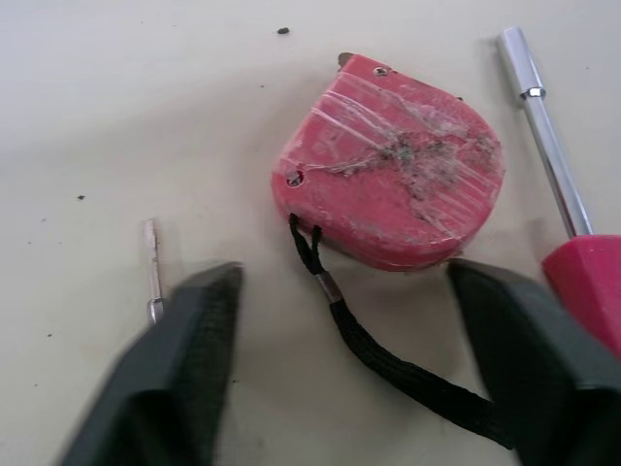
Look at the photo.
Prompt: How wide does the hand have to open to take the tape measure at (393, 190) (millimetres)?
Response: Around 56mm across.

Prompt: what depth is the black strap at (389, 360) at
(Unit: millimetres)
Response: About 95mm.

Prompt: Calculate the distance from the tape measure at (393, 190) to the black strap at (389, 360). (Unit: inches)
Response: roughly 1.7in

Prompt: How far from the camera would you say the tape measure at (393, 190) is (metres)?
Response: About 0.101m.

